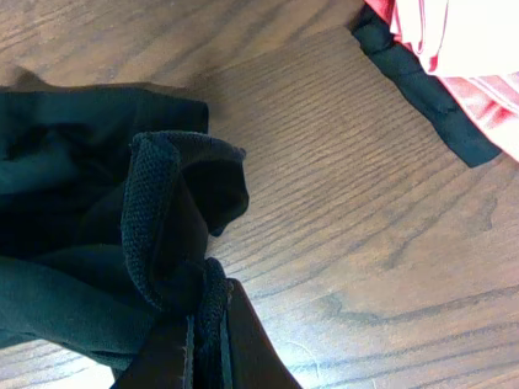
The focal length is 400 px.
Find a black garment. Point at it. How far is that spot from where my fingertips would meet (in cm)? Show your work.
Where the fingertips would meet: at (207, 312), depth ≈ 9.5 cm
Black garment: at (392, 58), depth ≈ 26.8 cm
Forward = object depth - fingertip depth = 26.8 - 9.5 = 17.3 cm
Right of the fingertips ≈ 12.5 cm
Down from the fingertips ≈ -10.7 cm
Total distance = √(forward² + right² + down²) = √(17.3² + 12.5² + (-10.7)²) = 23.9 cm
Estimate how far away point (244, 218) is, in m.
0.289
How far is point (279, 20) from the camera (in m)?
0.292
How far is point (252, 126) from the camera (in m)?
0.291
